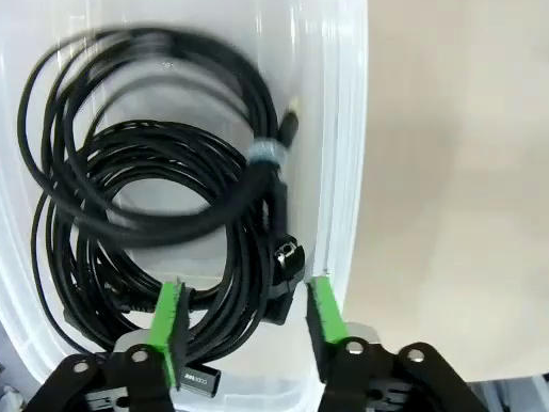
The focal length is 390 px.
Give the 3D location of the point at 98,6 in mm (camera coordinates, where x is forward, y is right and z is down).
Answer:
(214, -115, -133)

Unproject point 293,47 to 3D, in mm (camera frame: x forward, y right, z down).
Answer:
(227, 13, -98)

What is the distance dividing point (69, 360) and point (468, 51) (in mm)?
271

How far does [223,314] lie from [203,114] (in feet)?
0.42

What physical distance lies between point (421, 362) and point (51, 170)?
8.38 inches

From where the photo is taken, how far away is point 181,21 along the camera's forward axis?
0.22m

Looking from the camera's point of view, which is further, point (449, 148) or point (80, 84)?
point (449, 148)

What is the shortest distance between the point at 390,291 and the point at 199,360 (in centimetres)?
16.9

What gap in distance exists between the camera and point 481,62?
22.4 cm

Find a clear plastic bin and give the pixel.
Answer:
(340,103)

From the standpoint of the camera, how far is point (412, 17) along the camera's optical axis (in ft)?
0.71

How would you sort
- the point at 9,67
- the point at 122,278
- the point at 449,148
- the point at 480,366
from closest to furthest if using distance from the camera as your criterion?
1. the point at 9,67
2. the point at 449,148
3. the point at 122,278
4. the point at 480,366

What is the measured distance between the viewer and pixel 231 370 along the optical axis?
14.55 inches

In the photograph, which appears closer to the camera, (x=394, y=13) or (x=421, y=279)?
(x=394, y=13)

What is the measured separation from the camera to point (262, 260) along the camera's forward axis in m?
0.21

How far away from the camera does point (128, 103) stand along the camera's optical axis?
0.24 m

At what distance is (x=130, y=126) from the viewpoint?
22.2 cm

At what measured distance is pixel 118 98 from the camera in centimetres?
24.4
